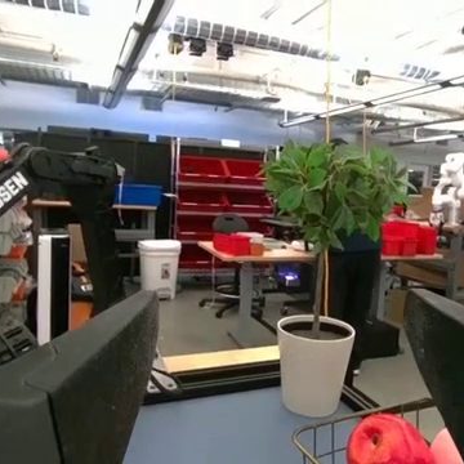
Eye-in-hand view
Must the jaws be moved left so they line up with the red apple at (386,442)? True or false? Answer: False
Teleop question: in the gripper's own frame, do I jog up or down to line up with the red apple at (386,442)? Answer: Move down.
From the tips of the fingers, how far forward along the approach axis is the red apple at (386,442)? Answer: 20.1 cm ahead.
